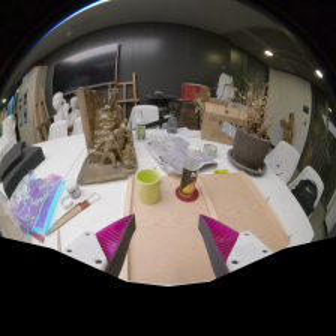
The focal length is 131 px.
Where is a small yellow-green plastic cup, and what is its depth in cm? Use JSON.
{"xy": [149, 185], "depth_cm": 37.4}
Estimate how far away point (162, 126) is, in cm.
177.0
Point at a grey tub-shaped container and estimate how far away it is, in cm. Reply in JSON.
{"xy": [249, 150], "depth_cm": 56.5}
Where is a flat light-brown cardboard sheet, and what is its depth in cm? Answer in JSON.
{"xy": [168, 233], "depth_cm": 34.3}
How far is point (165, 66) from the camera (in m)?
1.85
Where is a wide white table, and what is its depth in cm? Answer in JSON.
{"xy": [90, 210], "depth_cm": 37.5}
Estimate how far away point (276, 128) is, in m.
2.90
